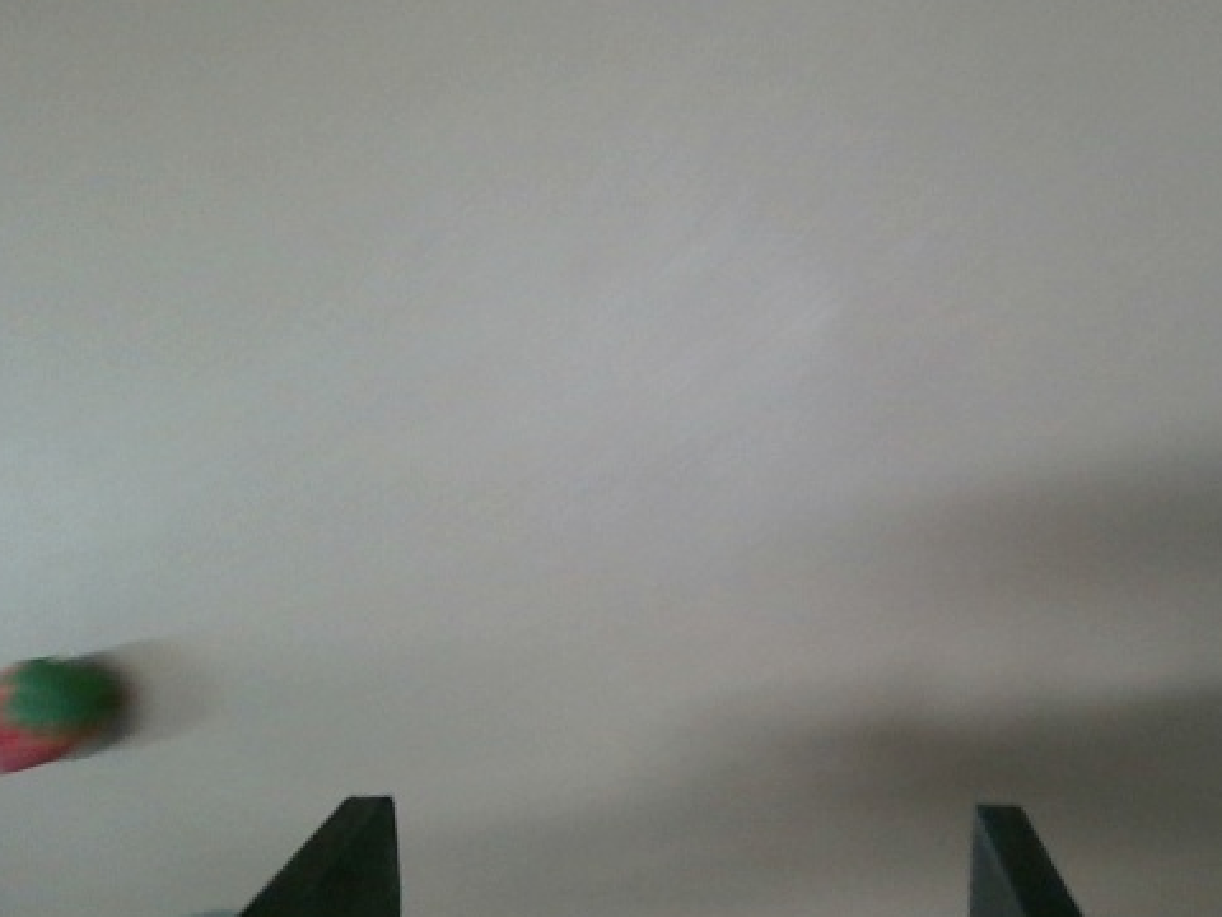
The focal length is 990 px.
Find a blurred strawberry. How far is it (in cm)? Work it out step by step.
Position in the image: (47, 709)
Opposite edges: (39, 659), (64, 757)
Size in the image = sqrt((64 - 39)**2 + (757 - 659)**2) = 101 px
Physical size ~ 3.2 cm
Distance from the camera = focal length * physical size / size in the image = 990 * 3.2 / 101 = 31.4 cm
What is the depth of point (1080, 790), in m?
0.242
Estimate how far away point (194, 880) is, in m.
0.305
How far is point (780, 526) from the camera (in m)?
0.254
